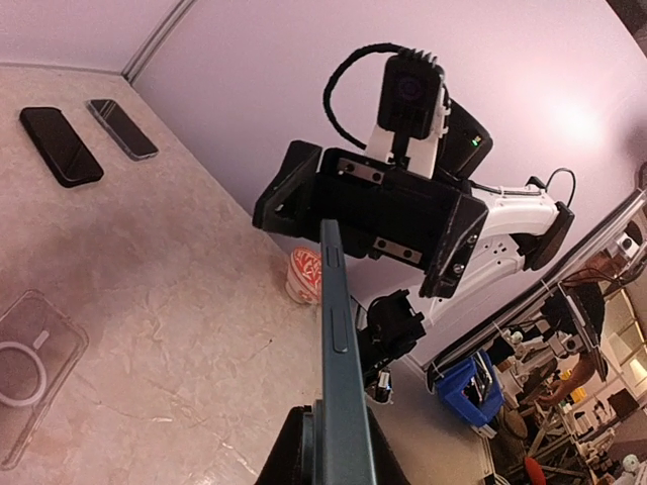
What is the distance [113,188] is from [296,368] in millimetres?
356

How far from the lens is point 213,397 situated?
339 millimetres

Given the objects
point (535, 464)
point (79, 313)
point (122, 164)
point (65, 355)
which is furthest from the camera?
point (535, 464)

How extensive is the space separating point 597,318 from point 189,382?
2.629ft

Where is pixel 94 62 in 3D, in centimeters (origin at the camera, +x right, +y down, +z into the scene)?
(-48.5, -38.2, 57.7)

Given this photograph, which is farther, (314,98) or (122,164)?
(314,98)

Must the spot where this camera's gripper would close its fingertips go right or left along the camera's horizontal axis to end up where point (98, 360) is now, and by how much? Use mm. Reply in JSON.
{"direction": "left", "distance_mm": 203}

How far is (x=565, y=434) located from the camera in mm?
2658

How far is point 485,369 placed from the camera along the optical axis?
82.1 centimetres

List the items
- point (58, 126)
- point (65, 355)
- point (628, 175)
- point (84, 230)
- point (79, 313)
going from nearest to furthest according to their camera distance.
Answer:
point (65, 355) < point (79, 313) < point (84, 230) < point (58, 126) < point (628, 175)

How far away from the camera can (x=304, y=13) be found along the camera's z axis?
24.69 inches

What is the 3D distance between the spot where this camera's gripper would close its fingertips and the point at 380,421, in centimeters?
50.3

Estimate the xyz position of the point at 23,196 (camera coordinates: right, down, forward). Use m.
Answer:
(-0.327, -0.051, 0.290)

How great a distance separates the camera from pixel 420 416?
0.637m

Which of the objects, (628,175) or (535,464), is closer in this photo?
(628,175)

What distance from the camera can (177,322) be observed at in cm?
37.1

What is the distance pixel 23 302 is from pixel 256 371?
27.8 centimetres

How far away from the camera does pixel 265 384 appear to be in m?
0.411

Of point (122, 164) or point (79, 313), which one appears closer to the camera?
point (79, 313)

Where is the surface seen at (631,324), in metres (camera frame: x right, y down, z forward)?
(4.021, 1.067, 3.380)

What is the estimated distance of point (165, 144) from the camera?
24.10 inches

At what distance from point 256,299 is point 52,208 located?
31.3cm

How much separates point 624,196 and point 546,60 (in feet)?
1.166

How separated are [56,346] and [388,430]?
1.620 ft

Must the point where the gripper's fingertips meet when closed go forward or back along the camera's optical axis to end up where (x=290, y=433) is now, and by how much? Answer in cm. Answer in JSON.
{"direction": "back", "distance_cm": 1.8}

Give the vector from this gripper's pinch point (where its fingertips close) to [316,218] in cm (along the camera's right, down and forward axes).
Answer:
(-0.7, -6.8, 15.3)

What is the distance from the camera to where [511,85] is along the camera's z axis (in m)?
0.597
